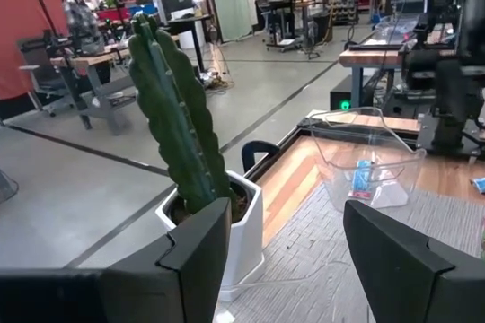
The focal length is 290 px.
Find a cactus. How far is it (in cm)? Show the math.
Location: (171, 102)
Endpoints: (150, 133), (206, 109)
Size in the image = √((206 - 150)² + (133 - 109)²) = 61 px
Real size ≈ 6.6 cm
Depth = focal length · real size / size in the image = 290 · 6.6 / 61 = 31.4 cm
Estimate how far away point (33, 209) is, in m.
2.147
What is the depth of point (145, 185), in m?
2.254
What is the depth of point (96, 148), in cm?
293.6
